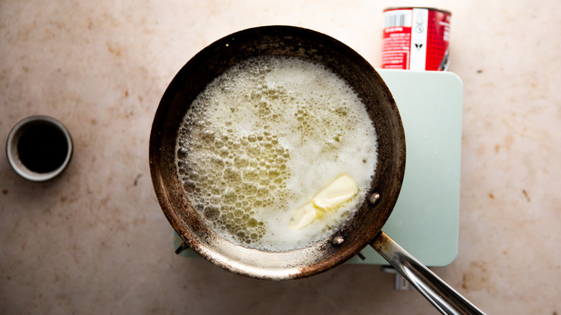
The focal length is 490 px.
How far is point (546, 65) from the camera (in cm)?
61.9
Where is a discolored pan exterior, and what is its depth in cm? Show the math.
Pixel: (221, 65)
Edges: (199, 54), (357, 252)
Apparent size = sqrt((357 - 199)^2 + (252 - 54)^2) = 253 px
True size: about 24.2 cm
Depth = focal length * true size / apparent size = 490 * 24.2 / 253 = 46.9 cm
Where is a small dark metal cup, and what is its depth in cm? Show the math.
Pixel: (39, 148)
Edges: (8, 162), (69, 134)
Apparent size = sqrt((69 - 8)^2 + (162 - 134)^2) = 67 px
True size: about 7.9 cm
Depth = focal length * true size / apparent size = 490 * 7.9 / 67 = 57.8 cm
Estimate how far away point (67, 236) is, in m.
0.611
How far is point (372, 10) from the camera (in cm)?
60.2
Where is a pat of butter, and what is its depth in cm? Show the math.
Pixel: (325, 201)
Edges: (290, 226), (354, 181)
Apparent size = sqrt((354 - 290)^2 + (226 - 181)^2) = 78 px
True size: about 7.6 cm
Depth = focal length * true size / apparent size = 490 * 7.6 / 78 = 47.7 cm
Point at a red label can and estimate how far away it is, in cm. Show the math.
Pixel: (416, 39)
Edges: (382, 40), (449, 37)
Apparent size = sqrt((449 - 382)^2 + (40 - 37)^2) = 67 px
True size: about 7.3 cm
Depth = focal length * true size / apparent size = 490 * 7.3 / 67 = 53.4 cm
